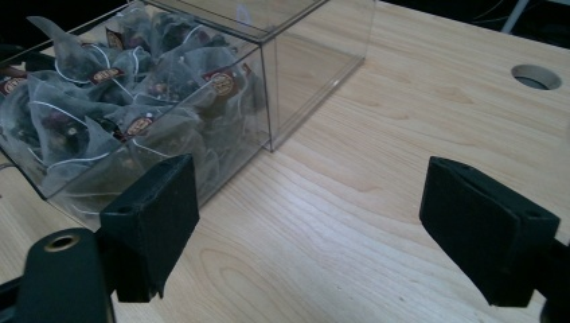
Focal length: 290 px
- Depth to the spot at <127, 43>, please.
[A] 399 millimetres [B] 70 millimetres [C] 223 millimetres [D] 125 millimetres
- [C]
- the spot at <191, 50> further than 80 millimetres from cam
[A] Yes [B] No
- [A]
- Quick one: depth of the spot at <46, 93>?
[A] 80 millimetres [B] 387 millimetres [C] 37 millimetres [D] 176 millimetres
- [D]
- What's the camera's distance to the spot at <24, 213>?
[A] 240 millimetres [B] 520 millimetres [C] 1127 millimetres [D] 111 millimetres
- [A]
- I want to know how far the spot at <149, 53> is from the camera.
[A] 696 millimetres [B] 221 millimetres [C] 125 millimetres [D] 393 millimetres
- [B]
